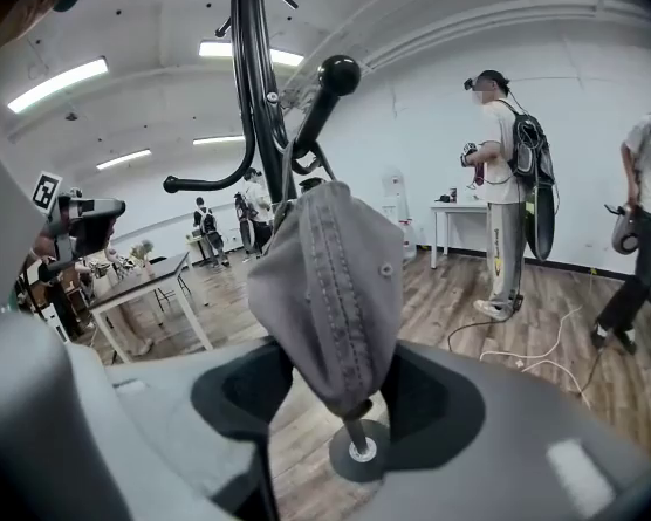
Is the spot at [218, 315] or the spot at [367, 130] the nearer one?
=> The spot at [218, 315], it seems.
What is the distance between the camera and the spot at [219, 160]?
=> Approximately 13.9 ft.
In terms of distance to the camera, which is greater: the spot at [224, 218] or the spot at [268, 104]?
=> I think the spot at [224, 218].
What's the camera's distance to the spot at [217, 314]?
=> It's about 6.6 ft away.
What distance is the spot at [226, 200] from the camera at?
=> The camera is 15.5 ft from the spot at [226, 200].
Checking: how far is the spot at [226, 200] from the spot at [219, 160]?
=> They're about 3.9 ft apart.
